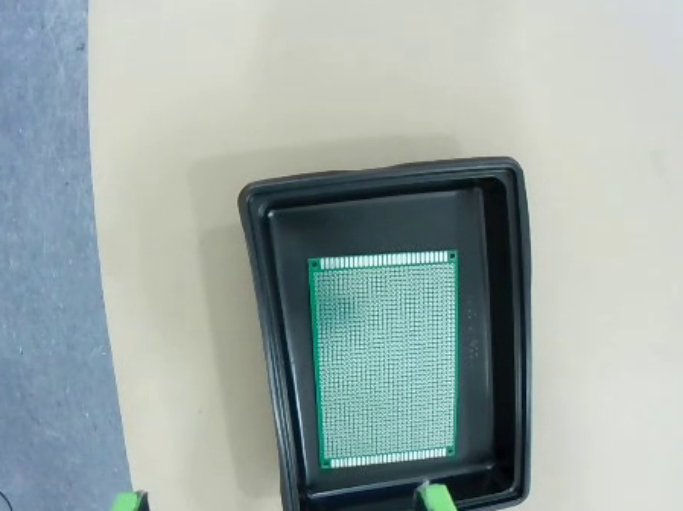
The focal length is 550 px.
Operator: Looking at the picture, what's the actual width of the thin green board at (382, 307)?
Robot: 3.1 inches
